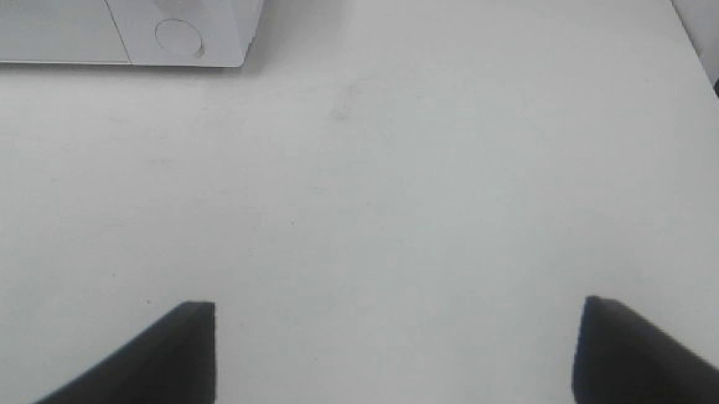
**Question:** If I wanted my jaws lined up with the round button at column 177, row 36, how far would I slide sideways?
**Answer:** 163 millimeters left

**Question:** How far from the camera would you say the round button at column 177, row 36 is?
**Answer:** 489 millimeters

